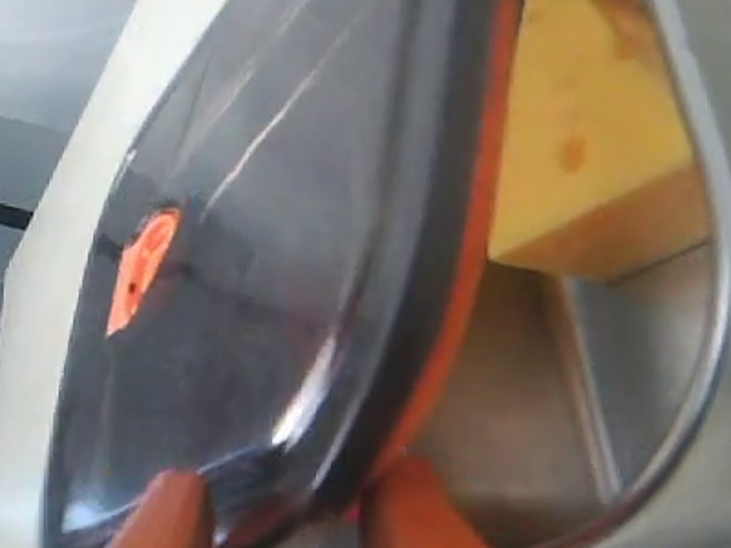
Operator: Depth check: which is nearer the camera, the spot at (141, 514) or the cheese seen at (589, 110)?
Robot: That's the spot at (141, 514).
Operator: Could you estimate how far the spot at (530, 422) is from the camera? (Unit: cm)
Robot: Close to 20.8 centimetres.
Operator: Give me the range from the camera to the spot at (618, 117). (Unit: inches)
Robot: About 7.0 inches.
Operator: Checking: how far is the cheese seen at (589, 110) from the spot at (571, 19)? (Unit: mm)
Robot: Just about 23 millimetres.
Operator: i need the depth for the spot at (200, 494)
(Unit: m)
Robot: Roughly 0.105 metres.
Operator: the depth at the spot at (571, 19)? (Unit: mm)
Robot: Depth: 195 millimetres.
